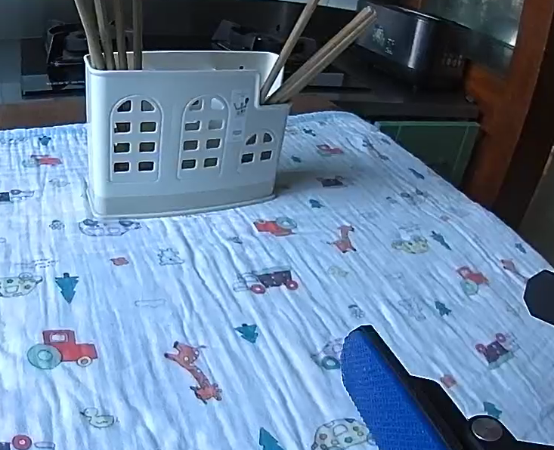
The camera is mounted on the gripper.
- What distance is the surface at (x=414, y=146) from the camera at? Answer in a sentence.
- From where the picture was taken, the surface at (x=414, y=146) is about 1.065 metres away.
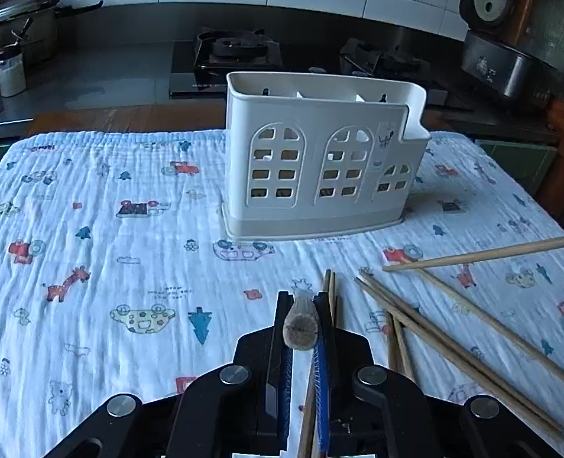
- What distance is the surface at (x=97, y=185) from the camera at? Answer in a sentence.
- From where the picture was taken, the surface at (x=97, y=185) is about 0.379 metres away.
